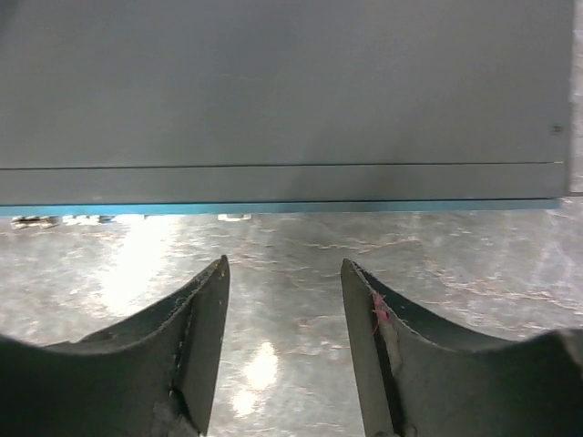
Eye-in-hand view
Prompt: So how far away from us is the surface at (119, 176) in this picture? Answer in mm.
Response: Roughly 154 mm from the viewpoint.

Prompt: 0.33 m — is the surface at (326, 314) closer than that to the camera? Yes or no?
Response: Yes.

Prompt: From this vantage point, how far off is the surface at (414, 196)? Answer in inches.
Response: Looks like 6.1 in.

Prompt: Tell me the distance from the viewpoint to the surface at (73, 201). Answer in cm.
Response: Approximately 15.4 cm.

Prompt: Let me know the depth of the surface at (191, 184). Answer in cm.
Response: About 15.4 cm from the camera.

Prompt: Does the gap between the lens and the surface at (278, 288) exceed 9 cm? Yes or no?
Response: Yes.

